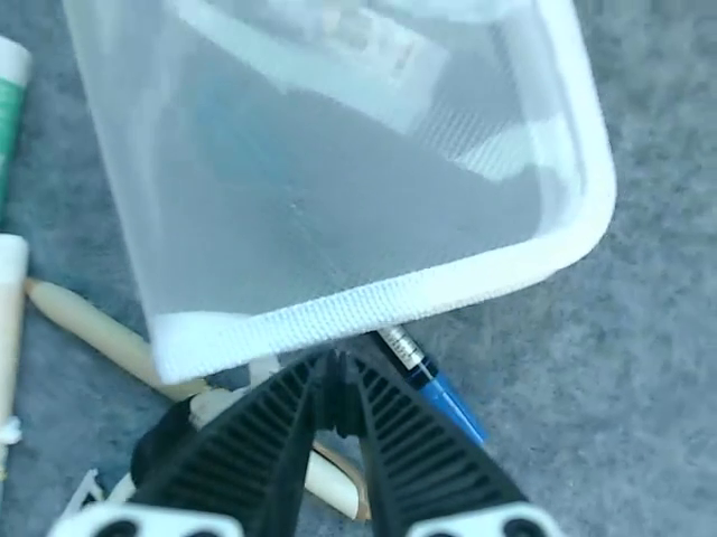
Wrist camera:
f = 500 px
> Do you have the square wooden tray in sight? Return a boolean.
False
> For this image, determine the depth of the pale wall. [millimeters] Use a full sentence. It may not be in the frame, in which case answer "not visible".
not visible
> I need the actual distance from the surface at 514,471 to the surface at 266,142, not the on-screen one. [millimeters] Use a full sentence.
The straight-line distance between the surface at 514,471 and the surface at 266,142 is 129 mm.
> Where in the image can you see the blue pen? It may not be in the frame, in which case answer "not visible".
443,394
